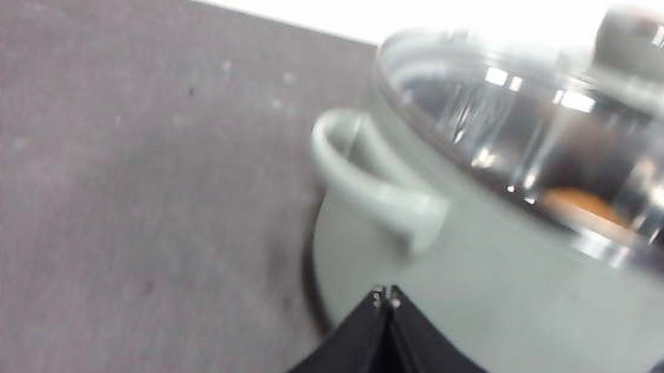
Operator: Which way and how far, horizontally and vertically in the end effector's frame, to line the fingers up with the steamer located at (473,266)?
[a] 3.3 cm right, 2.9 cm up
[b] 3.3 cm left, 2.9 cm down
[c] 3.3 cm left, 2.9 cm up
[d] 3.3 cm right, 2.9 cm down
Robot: d
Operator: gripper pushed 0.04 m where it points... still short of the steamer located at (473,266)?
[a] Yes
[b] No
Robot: a
